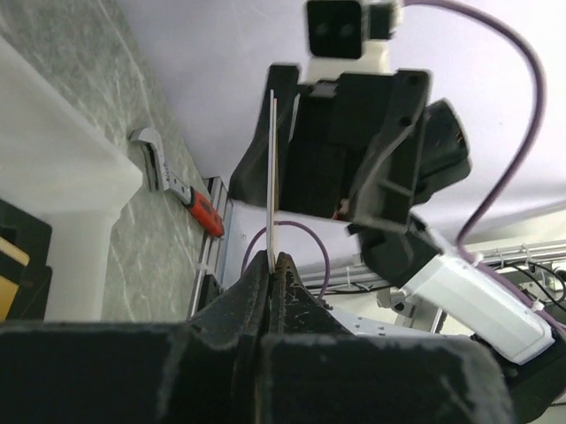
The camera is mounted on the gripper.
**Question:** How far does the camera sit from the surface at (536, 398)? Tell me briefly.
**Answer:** That's 15.6 inches.

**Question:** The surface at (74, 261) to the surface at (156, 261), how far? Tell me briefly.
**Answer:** Approximately 6.2 inches.

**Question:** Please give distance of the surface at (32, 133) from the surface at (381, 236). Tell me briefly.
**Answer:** ~10.2 inches

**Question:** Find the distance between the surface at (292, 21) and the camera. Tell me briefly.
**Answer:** Roughly 18.7 inches.

